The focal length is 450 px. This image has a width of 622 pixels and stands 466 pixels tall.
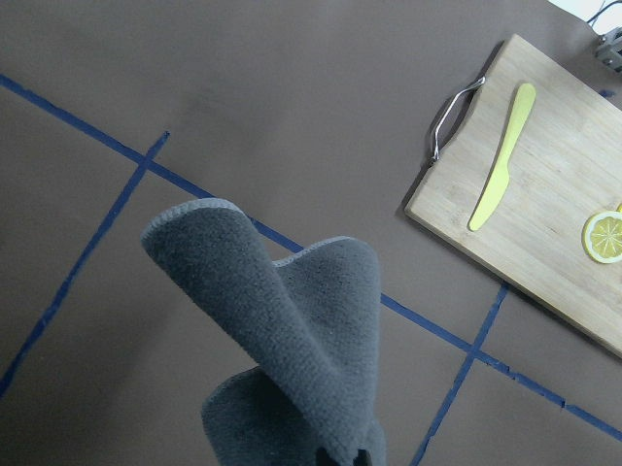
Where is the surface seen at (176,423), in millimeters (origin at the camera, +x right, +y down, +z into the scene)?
(-132, 185, 443)

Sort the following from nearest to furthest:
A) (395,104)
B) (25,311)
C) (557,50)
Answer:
(25,311) < (395,104) < (557,50)

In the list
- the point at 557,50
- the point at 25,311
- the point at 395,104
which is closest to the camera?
the point at 25,311

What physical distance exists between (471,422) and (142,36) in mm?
532

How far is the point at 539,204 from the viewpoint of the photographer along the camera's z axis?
0.497 m

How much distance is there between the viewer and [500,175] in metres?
0.488

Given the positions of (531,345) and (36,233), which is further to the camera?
(531,345)

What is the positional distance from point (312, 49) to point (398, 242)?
0.740 feet

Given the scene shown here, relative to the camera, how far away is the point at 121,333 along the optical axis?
1.440ft

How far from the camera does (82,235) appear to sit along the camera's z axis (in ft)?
1.434

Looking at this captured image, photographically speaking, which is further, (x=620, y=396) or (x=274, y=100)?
(x=620, y=396)

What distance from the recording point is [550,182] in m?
0.500

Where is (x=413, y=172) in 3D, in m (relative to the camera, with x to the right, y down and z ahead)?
(0.111, -0.069, 0.492)

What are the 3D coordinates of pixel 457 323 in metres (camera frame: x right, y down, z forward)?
(0.159, 0.096, 0.492)

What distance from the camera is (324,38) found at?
482mm

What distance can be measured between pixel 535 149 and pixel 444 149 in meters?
0.105

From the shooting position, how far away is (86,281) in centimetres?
43.6

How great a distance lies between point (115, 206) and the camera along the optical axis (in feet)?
1.453

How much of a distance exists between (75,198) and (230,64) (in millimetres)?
204

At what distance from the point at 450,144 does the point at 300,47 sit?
190 mm

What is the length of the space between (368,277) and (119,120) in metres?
0.370

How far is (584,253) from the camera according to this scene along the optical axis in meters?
0.504

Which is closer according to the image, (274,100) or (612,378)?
(274,100)
